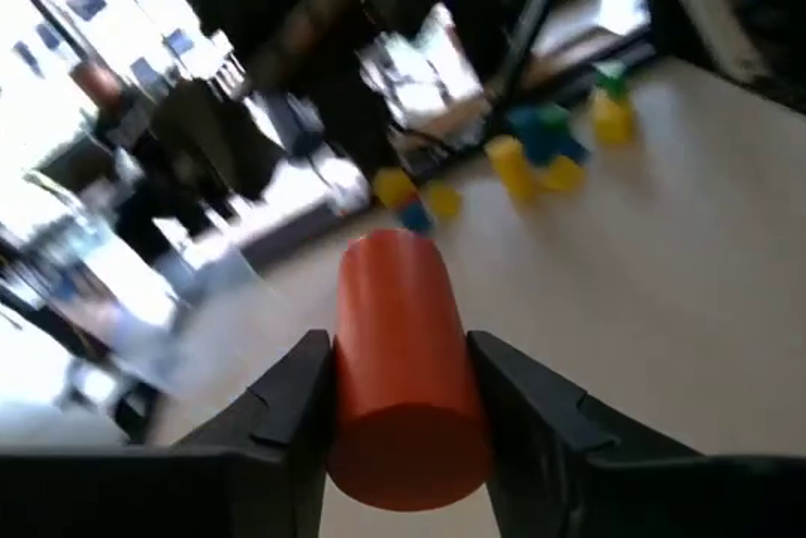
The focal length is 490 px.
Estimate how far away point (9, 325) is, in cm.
377.1
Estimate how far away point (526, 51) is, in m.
0.537
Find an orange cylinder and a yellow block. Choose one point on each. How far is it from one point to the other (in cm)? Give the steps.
Orange cylinder: pixel (411, 456), depth ~ 8.1 cm
Yellow block: pixel (503, 150), depth ~ 48.2 cm
Difference across the image ~ 21.7 cm
Depth difference = 48.2 - 8.1 = 40.1 cm
Straight-line distance = sqrt(difference across the image**2 + depth difference**2) = sqrt(21.7**2 + 40.1**2) = 45.6 cm
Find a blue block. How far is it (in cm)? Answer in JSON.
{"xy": [414, 215], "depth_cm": 55.6}
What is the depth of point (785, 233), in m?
0.340
